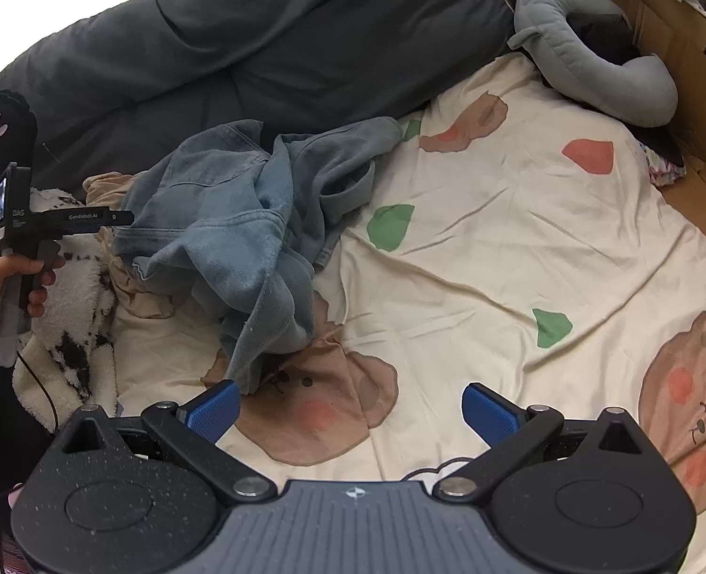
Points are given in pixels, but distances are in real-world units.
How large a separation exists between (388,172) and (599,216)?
28.1cm

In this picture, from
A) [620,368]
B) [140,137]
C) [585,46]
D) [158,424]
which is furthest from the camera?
[140,137]

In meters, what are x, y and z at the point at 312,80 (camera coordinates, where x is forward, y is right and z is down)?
(0.466, -0.062, -0.315)

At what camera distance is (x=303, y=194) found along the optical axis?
0.41 meters

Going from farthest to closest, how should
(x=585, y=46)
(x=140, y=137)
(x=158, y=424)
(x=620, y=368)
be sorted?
(x=140, y=137) > (x=585, y=46) > (x=620, y=368) > (x=158, y=424)

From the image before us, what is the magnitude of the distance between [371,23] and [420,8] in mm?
80

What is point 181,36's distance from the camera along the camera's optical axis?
1.260ft

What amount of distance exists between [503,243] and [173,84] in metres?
0.53

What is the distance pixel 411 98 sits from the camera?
494mm

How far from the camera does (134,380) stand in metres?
0.40

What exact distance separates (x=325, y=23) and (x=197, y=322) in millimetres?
464

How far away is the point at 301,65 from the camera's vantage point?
450mm

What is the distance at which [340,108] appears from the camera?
499 millimetres

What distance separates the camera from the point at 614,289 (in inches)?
11.39

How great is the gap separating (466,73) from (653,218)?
34.7cm

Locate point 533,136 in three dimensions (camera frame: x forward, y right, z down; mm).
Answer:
(389, 238, -202)

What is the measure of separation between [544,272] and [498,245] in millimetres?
60

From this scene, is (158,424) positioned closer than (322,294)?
Yes

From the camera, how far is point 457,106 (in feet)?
1.55

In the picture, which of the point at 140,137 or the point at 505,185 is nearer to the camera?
the point at 505,185

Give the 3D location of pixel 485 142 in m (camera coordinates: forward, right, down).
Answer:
(0.431, 0.182, -0.200)

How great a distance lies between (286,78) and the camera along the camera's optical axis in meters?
0.46

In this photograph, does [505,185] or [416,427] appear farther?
[505,185]
